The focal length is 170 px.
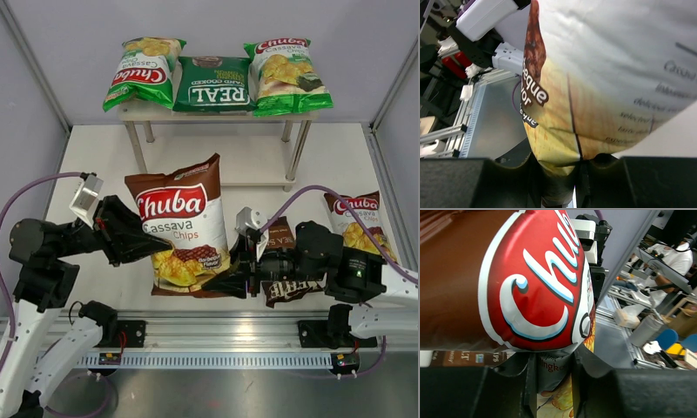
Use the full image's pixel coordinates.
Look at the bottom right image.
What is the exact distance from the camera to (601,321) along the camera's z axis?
102.6 cm

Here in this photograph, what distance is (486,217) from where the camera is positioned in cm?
7.5

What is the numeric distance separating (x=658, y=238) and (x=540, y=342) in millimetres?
1043

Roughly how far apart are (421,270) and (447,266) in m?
0.011

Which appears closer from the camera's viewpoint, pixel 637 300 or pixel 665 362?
pixel 665 362

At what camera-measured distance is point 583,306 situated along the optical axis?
100 millimetres

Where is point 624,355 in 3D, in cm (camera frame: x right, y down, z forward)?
(33.8, 20.4, 86.2)

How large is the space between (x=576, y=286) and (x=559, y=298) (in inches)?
0.69

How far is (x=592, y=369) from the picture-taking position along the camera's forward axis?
0.071 meters

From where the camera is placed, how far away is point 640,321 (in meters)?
1.127

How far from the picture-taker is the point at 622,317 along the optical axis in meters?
1.050

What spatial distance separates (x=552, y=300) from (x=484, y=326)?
3.3 centimetres

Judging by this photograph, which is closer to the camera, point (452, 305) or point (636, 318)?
point (452, 305)

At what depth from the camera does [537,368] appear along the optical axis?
0.077 metres

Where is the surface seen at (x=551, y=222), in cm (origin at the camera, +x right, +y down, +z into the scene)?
(-0.4, -4.8, 8.7)

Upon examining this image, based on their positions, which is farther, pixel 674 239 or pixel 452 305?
pixel 674 239

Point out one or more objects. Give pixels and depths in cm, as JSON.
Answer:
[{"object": "bag", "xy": [532, 284], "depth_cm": 7.6}]

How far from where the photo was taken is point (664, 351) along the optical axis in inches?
37.53
